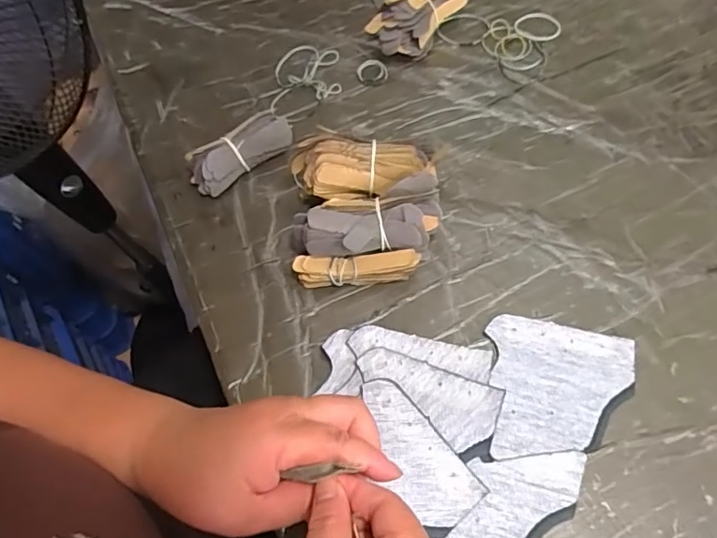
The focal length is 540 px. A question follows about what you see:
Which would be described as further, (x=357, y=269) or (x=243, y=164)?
(x=243, y=164)

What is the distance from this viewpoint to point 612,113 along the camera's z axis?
510mm

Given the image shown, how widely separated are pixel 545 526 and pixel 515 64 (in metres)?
0.43

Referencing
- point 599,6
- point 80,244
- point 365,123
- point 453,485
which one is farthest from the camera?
point 80,244

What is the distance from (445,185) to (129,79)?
1.220ft

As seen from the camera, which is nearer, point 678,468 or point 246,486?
point 246,486

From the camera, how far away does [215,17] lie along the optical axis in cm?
62.6

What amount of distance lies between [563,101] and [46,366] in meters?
0.49

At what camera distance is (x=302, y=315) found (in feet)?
1.40

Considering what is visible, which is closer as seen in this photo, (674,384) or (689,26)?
(674,384)

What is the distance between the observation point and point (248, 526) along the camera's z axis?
27.6 cm

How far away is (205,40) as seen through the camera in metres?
0.61

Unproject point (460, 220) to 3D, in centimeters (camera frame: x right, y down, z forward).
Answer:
(8.9, -4.2, 46.5)

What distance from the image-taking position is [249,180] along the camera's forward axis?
0.50 m

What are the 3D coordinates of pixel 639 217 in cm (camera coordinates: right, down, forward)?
(23.6, -4.3, 45.0)

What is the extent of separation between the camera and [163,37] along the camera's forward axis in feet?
2.02

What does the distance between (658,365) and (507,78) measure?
0.31m

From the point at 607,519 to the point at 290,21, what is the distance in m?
0.58

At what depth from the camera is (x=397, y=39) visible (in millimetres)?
544

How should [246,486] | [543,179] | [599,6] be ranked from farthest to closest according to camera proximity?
[599,6], [543,179], [246,486]

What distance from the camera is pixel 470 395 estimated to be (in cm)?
37.2

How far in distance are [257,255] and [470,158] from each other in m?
0.22

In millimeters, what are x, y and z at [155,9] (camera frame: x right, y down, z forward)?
(-243, -310, 639)
